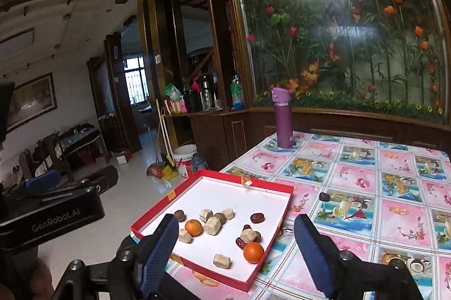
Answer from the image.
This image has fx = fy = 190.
(1) If the robot must leave behind whichever item appears nearer the top of the photo, which of the orange-coloured fruit at x=253, y=251 or the purple bottle at x=281, y=96 does it take?
Solution: the orange-coloured fruit
(2) If a function returns true when its first argument is nearer the camera, does `check(the orange-coloured fruit at x=253, y=251, the purple bottle at x=281, y=96)` return true?
Solution: yes
(3) If the robot collected items in top-down order as shown in the photo, which of the orange-coloured fruit at x=253, y=251 or the purple bottle at x=281, y=96 would be collected earlier?
Solution: the purple bottle
(4) With one ping from a sonar on the camera, would it pick up the echo off the orange-coloured fruit at x=253, y=251 after the one off the purple bottle at x=281, y=96?
Solution: no
